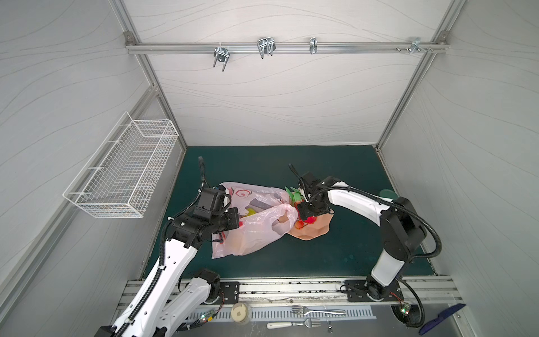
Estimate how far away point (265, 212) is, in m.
0.712
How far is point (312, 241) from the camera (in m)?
0.823
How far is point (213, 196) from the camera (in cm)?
54.1
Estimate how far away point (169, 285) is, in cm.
42.9
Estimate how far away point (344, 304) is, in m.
0.731
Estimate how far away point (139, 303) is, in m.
0.395
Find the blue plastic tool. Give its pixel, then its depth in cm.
(422, 330), 68.6 cm
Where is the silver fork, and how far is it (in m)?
(305, 311), 0.699 m
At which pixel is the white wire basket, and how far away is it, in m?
(134, 157), 0.759 m
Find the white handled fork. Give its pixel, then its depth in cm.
(310, 322), 69.9 cm
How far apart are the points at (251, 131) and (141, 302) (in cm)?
93.4
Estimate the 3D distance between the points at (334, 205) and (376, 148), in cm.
80.5
